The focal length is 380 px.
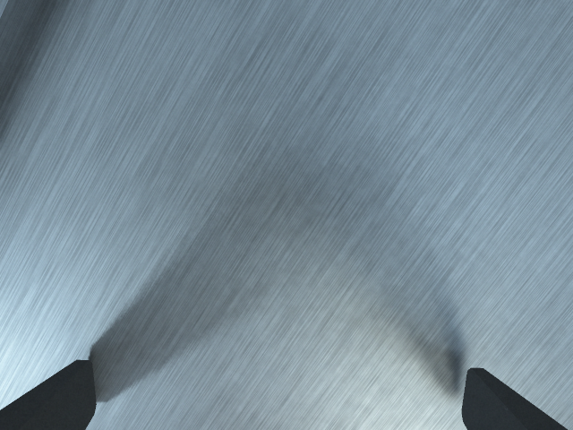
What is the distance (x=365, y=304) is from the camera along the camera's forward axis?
8.7 cm

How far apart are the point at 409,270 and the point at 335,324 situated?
2.1 centimetres

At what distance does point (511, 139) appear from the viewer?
0.081 meters

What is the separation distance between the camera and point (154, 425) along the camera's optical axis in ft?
0.304

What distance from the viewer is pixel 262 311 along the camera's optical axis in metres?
0.087

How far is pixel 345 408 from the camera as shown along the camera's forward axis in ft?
0.305

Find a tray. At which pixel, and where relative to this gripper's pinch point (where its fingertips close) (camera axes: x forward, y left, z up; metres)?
(287,208), offset (-0.007, -0.002, 0.042)

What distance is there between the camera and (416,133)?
0.262 ft

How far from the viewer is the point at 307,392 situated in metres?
0.092

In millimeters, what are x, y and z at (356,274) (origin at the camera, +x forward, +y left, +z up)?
(86, -16, -13)

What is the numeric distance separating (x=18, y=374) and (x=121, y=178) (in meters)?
0.053

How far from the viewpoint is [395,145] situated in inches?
3.16

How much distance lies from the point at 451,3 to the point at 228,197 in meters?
0.059

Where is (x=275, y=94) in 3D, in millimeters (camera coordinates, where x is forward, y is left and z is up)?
(78, 2, 24)

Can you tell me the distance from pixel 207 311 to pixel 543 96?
0.279 ft
